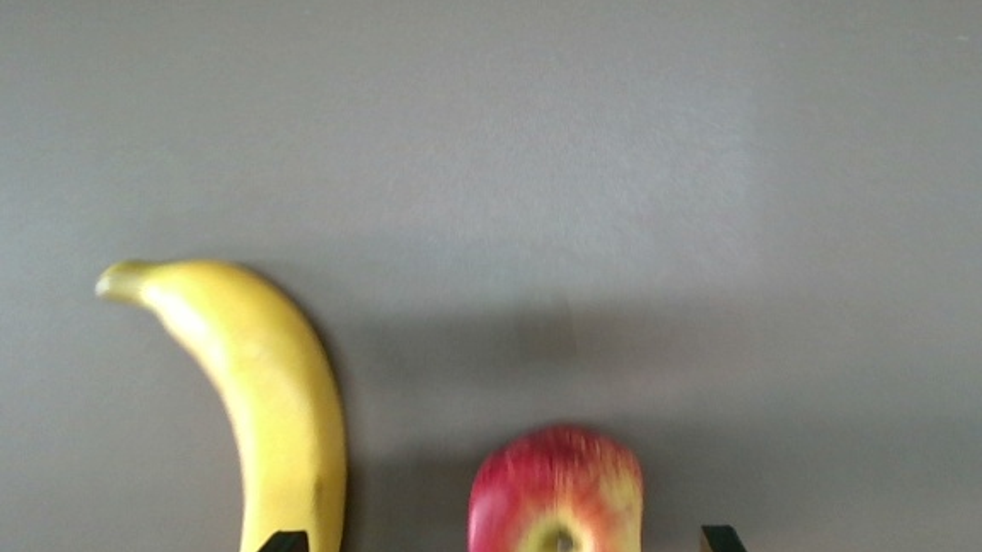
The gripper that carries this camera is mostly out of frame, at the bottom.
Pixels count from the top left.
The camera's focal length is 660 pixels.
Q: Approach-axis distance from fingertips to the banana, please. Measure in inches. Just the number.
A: 4.1
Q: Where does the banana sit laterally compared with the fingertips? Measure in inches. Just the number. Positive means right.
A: -4.5
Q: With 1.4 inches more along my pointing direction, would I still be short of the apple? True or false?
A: true
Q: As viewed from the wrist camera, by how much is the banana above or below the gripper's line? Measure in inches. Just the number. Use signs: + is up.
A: +1.6
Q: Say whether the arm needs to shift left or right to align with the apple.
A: right
